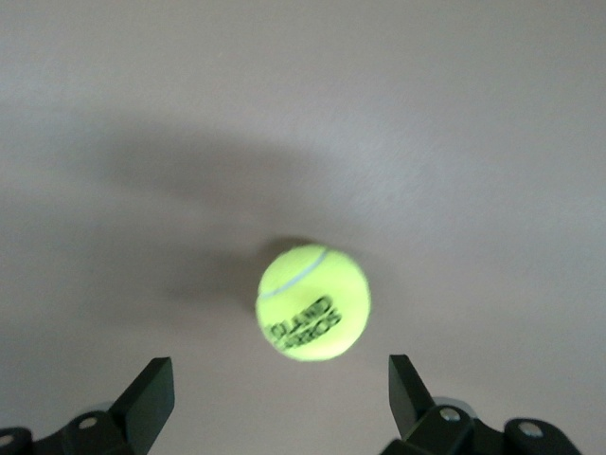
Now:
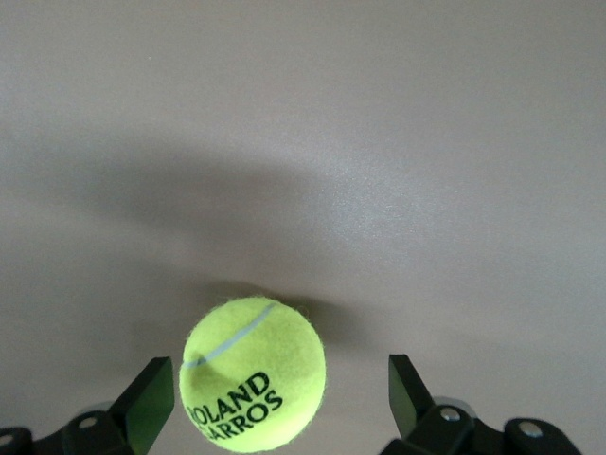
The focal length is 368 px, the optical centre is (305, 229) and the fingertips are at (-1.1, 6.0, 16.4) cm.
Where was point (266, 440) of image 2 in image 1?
[323, 352]
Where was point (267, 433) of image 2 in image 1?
[325, 346]
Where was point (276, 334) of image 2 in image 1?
[334, 271]
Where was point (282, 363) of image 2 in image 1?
[339, 291]
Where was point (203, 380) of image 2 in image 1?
[280, 304]
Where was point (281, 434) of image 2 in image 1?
[334, 348]
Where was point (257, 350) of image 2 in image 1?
[320, 282]
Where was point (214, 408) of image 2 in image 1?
[289, 324]
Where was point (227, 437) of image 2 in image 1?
[297, 346]
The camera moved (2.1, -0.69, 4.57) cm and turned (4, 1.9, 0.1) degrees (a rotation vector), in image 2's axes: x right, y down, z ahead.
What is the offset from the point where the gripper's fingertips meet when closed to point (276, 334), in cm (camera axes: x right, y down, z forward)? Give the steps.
Match in image 1: (334, 271)
Lens distortion: small
Corrected for the turn = (334, 271) rotated by (-4, -1.9, -0.1) degrees = (322, 297)
Parallax in x = 322 - 276 = 46 px
Pixels from centre = 322 - 305 = 17 px
Depth = (focal length × move right - pixels from centre × move ahead) / parallax = (368 × 2.1 - 17 × 4.57) / 46 = (772.8 - 77.69) / 46 = 695.11 / 46 = 15.1 cm
Right of the camera = (x - centre x) × depth / focal length = (276 - 305) × 15.1 / 368 = -1.2 cm
Down from the camera = (y - centre y) × depth / focal length = (334 - 229) × 15.1 / 368 = 4.3 cm
Offset = (right, down, depth) - fingertips = (-1.2, 4.3, 15.1) - (-1.1, 6.0, 16.4) = (-0.1, -1.7, -1.3) cm
Is that point where the fingertips would close? maybe
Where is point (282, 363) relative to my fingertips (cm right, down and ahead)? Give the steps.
Match in image 1: (339, 291)
Lens distortion: small
Corrected for the turn = (339, 291) rotated by (-4, -1.9, -0.1) degrees = (327, 318)
Parallax in x = 327 - 282 = 45 px
Pixels from centre = 327 - 305 = 22 px
Depth = (focal length × move right - pixels from centre × move ahead) / parallax = (368 × 2.1 - 22 × 4.57) / 45 = (772.8 - 100.54) / 45 = 672.26 / 45 = 14.9 cm
Right of the camera = (x - centre x) × depth / focal length = (282 - 305) × 14.9 / 368 = -0.9 cm
Down from the camera = (y - centre y) × depth / focal length = (363 - 229) × 14.9 / 368 = 5.4 cm
Offset = (right, down, depth) - fingertips = (-0.9, 5.4, 14.9) - (-1.1, 6.0, 16.4) = (0.2, -0.6, -1.5) cm
Is that point where the fingertips would close? yes
